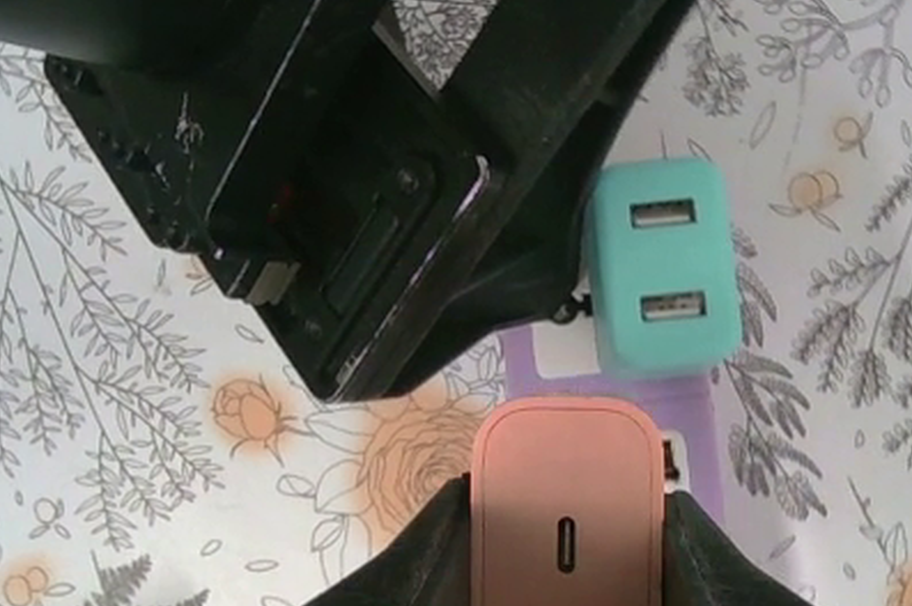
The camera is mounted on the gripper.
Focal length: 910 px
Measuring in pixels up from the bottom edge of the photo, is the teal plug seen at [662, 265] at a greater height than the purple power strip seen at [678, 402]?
yes
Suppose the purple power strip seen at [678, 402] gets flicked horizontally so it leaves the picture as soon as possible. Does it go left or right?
right
